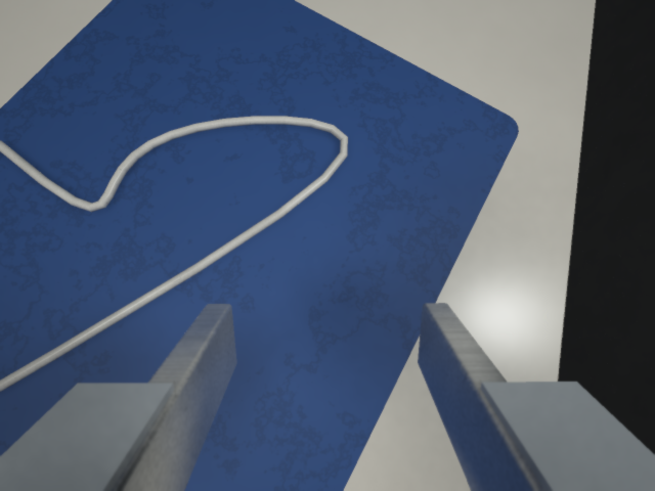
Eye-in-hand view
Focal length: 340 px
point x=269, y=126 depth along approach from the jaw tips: 14.0 cm.
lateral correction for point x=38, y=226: Left: 16.3 cm.
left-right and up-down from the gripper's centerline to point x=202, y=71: Left: 8.3 cm, then up: 10.1 cm.
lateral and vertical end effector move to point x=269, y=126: Left: 3.7 cm, then up: 6.6 cm.
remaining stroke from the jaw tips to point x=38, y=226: 9.6 cm.
